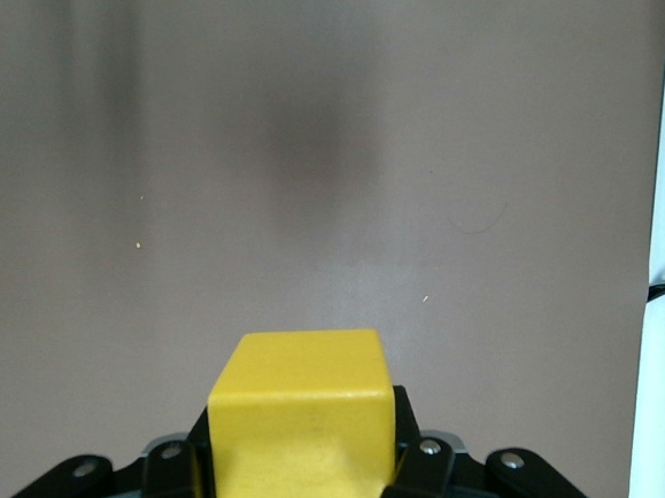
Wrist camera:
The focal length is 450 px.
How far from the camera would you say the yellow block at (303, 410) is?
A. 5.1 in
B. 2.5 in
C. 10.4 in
A
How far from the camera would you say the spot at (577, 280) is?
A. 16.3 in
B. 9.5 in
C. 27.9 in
A
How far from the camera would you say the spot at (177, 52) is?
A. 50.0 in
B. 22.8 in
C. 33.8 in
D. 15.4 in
D
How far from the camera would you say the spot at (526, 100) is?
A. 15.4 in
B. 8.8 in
A
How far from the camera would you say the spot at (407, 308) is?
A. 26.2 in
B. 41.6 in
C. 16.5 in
C
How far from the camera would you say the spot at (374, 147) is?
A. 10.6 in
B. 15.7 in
B
